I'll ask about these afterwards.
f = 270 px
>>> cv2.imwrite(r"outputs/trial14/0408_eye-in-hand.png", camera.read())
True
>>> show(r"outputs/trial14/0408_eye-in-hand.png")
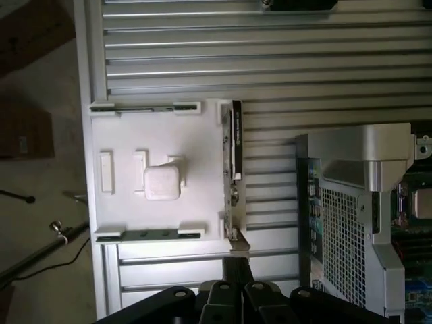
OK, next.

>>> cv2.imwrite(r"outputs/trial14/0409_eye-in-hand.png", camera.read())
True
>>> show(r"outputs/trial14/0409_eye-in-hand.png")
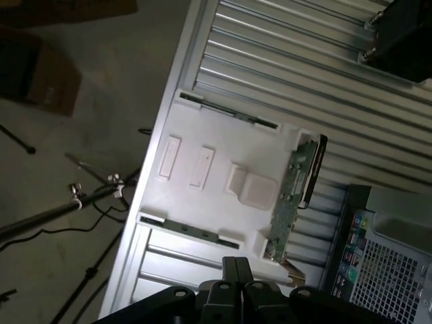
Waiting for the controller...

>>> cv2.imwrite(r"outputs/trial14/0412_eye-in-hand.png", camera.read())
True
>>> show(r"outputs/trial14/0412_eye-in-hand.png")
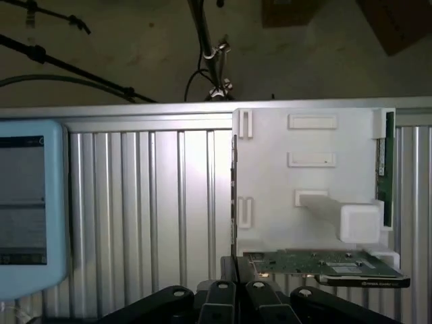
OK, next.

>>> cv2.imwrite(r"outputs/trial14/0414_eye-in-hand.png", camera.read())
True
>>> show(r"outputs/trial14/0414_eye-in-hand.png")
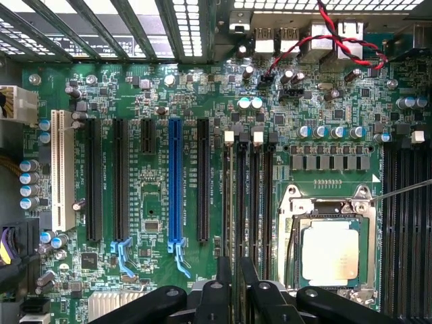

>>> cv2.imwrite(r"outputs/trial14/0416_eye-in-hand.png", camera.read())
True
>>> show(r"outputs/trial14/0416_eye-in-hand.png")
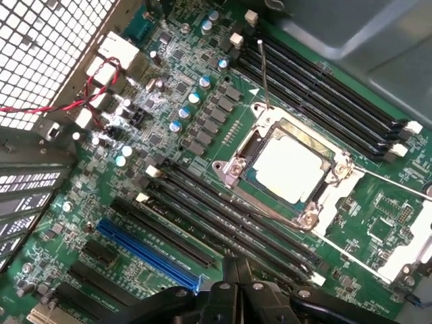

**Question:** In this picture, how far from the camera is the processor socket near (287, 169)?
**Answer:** 20.6 centimetres

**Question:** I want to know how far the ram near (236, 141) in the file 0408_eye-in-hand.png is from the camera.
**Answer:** 29.3 centimetres

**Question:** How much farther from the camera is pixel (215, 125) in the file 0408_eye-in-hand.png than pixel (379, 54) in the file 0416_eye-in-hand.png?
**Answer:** 18.3 centimetres

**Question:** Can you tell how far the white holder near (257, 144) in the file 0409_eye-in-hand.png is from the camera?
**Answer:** 37.0 centimetres

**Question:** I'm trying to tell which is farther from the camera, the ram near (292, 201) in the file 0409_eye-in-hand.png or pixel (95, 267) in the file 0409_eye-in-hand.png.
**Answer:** pixel (95, 267) in the file 0409_eye-in-hand.png

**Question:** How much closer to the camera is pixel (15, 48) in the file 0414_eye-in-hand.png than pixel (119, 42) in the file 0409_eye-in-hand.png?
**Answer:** 101.5 centimetres

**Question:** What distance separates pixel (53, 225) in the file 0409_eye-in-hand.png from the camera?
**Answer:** 118.4 centimetres

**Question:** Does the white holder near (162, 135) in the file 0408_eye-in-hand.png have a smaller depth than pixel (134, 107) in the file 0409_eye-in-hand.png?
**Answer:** yes

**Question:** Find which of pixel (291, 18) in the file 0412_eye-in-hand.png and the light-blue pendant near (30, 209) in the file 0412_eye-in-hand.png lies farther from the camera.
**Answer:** pixel (291, 18) in the file 0412_eye-in-hand.png

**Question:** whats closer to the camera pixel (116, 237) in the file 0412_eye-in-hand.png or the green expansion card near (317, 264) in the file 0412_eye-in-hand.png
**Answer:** the green expansion card near (317, 264) in the file 0412_eye-in-hand.png

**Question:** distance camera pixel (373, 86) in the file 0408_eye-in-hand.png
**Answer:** 37.9 centimetres

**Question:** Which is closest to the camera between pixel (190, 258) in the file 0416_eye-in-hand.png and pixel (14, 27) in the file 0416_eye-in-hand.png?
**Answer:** pixel (14, 27) in the file 0416_eye-in-hand.png

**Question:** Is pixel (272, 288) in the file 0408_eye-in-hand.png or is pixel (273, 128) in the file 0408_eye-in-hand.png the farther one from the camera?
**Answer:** pixel (273, 128) in the file 0408_eye-in-hand.png

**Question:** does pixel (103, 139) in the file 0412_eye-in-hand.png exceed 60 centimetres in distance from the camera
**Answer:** no

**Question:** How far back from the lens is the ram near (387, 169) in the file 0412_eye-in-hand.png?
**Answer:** 30.8 centimetres

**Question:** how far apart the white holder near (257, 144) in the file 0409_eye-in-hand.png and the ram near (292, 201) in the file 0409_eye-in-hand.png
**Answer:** 9.7 centimetres

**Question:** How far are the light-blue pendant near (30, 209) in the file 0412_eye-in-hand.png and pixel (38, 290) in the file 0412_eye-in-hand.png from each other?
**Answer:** 10.3 centimetres

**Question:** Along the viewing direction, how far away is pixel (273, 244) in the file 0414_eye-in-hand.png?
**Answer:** 20.4 centimetres

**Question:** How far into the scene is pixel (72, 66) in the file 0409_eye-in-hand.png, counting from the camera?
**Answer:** 109.0 centimetres

